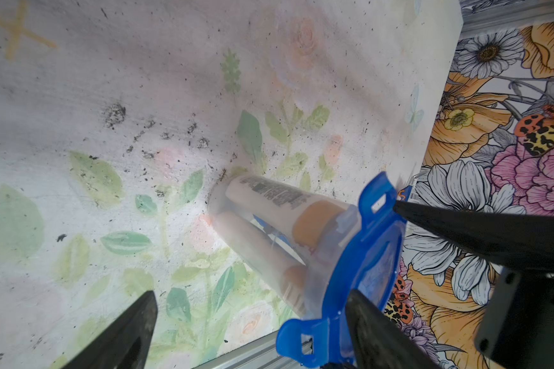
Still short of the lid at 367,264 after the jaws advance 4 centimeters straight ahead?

No

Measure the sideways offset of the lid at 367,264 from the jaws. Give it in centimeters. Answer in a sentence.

The TCP must translate sideways to align with the lid at 367,264, by 6.5 centimeters to the right.

